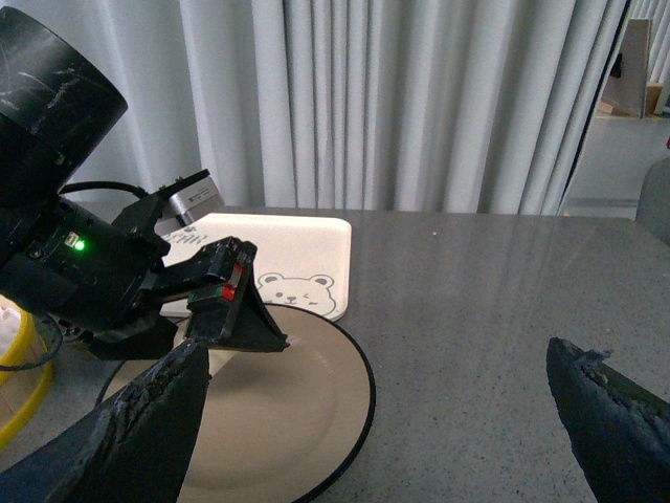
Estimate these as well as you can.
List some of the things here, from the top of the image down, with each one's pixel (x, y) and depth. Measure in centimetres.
1. white curtain: [423, 105], 65.5 cm
2. white bear tray: [304, 262], 59.2 cm
3. yellow and white container: [22, 393], 35.3 cm
4. round beige placemat: [284, 427], 34.6 cm

